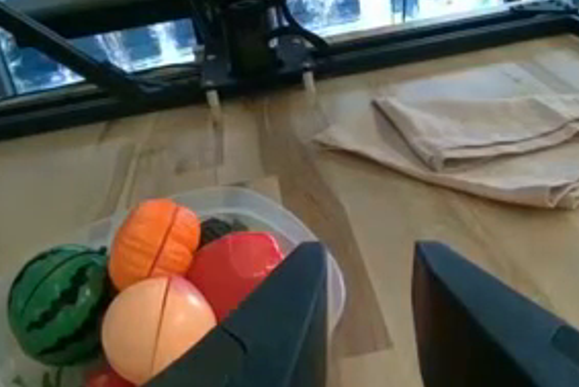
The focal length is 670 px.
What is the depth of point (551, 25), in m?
0.78
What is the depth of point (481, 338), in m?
0.07
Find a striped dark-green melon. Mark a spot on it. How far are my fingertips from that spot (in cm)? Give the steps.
Where the fingertips would meet: pixel (381, 271), depth ≈ 10.9 cm
Striped dark-green melon: pixel (60, 295), depth ≈ 31.5 cm
Ahead = object depth − fingertip depth = 31.5 − 10.9 = 20.6 cm
Right of the fingertips ≈ -13.3 cm
Down from the fingertips ≈ 4.7 cm
Straight-line distance = √(ahead² + right² + down²) = √(20.6² + (-13.3)² + 4.7²) = 25.0 cm
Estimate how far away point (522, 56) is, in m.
0.72
